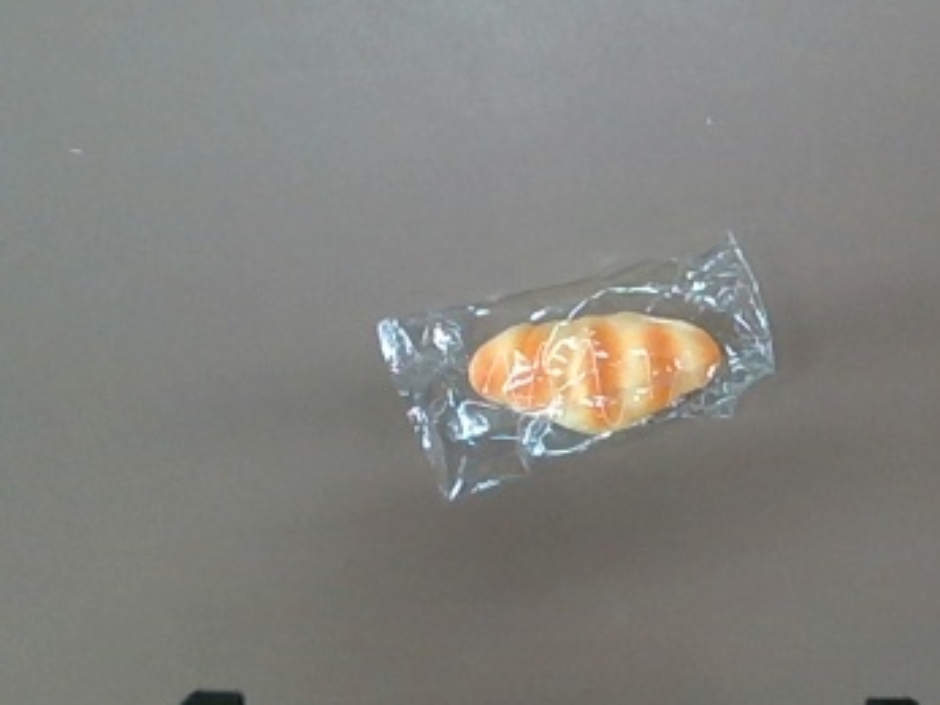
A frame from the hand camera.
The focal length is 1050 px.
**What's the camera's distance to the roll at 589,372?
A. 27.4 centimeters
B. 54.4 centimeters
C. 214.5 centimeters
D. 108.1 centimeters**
B

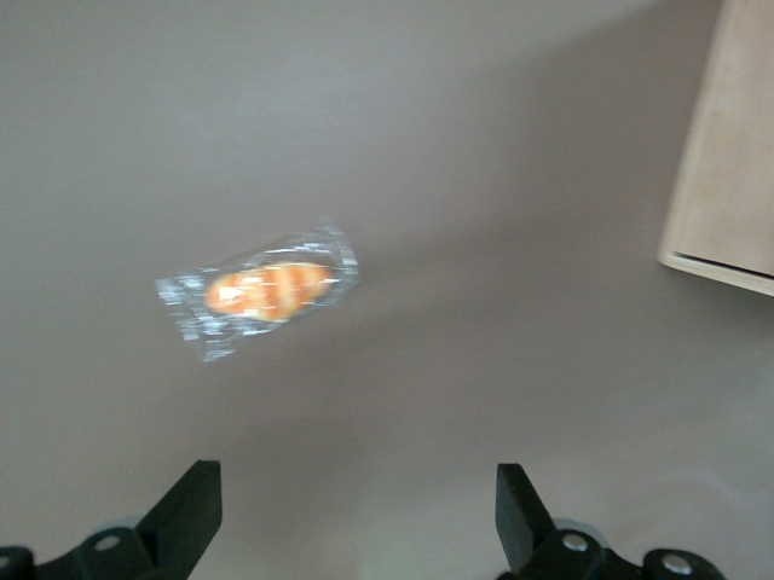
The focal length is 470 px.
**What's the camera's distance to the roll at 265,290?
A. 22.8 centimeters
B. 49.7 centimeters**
B

